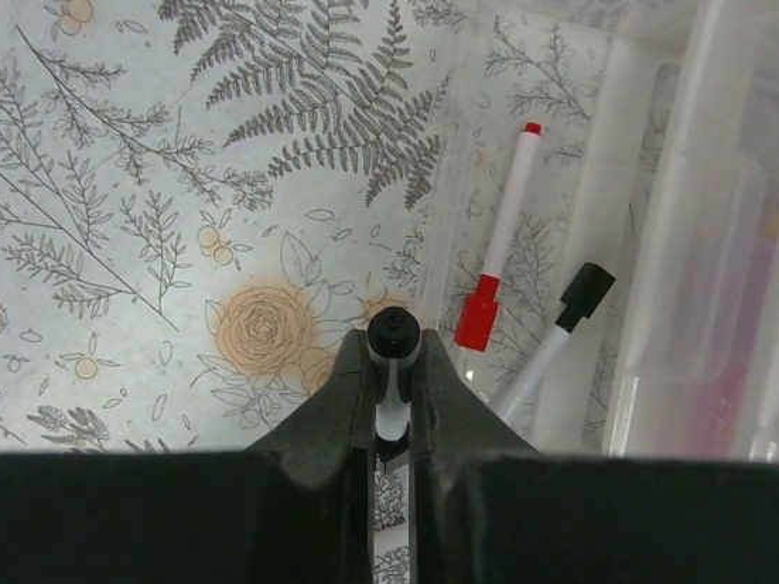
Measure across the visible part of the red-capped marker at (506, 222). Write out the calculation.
Physical size ~ 10.6 cm
Edge pixels: (468, 348), (537, 124)
Apparent size = sqrt((537 - 468)**2 + (348 - 124)**2) = 234 px
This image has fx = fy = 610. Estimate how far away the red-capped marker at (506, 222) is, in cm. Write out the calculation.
Distance = focal length * physical size / apparent size = 610 * 10.6 / 234 = 27.6 cm
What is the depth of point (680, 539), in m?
0.030
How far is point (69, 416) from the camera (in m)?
0.263
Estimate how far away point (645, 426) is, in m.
0.228
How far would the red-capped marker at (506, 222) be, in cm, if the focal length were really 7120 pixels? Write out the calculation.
Distance = focal length * physical size / apparent size = 7120 * 10.6 / 234 = 322.5 cm
